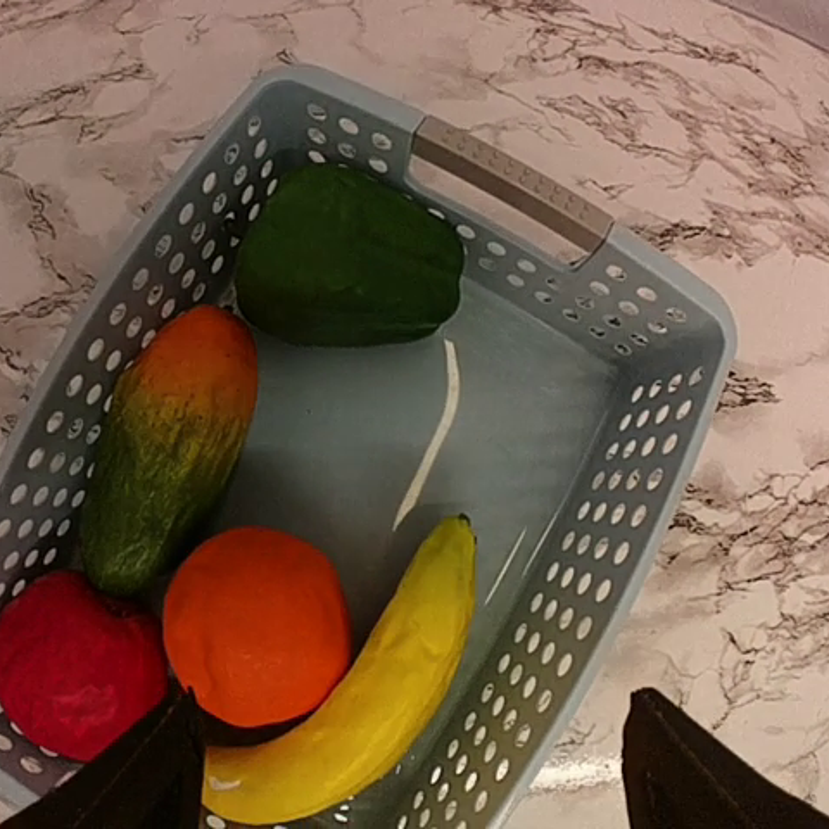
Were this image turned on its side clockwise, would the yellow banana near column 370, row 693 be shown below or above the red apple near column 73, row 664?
Below.
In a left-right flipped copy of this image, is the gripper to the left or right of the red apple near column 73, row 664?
Left.
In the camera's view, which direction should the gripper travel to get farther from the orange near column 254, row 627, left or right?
Right.
